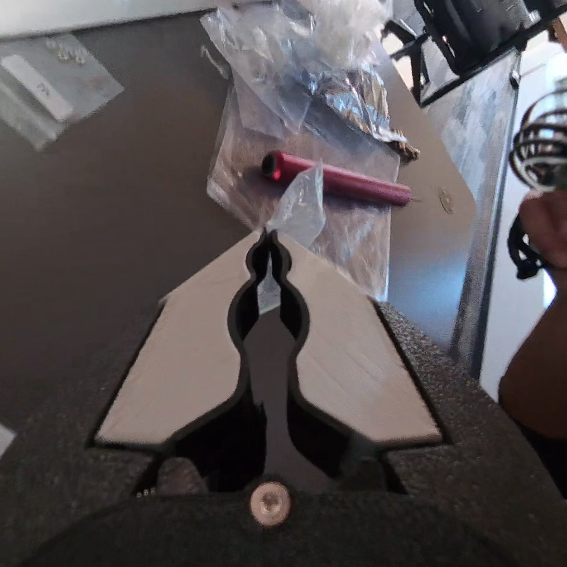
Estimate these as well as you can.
The distance from the camera to the surface at (345, 488) is 2 inches.
The distance from the camera to the surface at (364, 223) is 12 inches.
The distance from the camera to the surface at (220, 229) is 8 inches.
The distance from the camera to the surface at (436, 309) is 14 inches.
The distance from the camera to the surface at (181, 68) is 8 inches.
